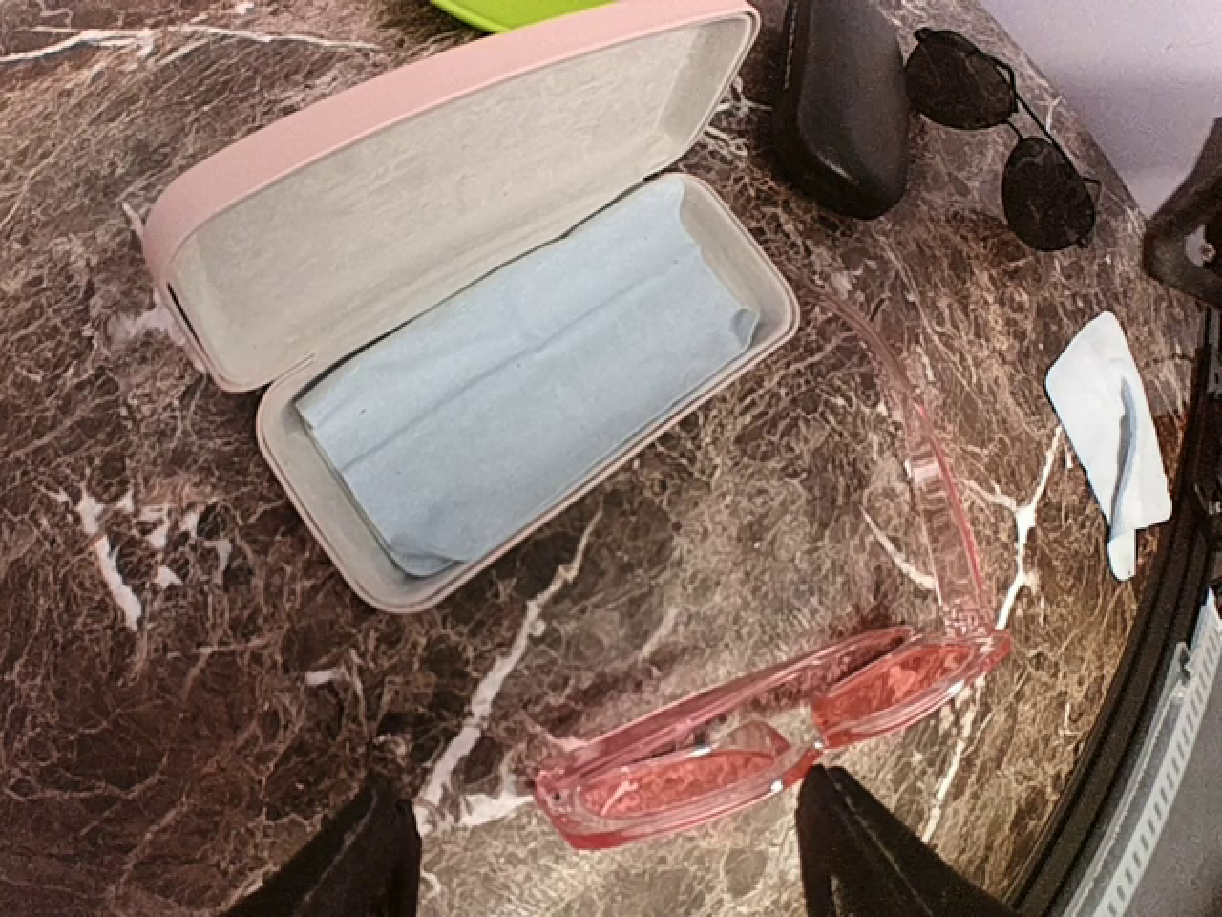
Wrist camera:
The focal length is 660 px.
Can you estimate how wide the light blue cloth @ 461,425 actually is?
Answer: About 6.0 cm across.
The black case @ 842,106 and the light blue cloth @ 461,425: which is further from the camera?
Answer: The black case is the more distant one.
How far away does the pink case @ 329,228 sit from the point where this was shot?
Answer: I'd say 13.4 cm.
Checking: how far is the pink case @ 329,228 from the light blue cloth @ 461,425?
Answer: roughly 6.3 cm
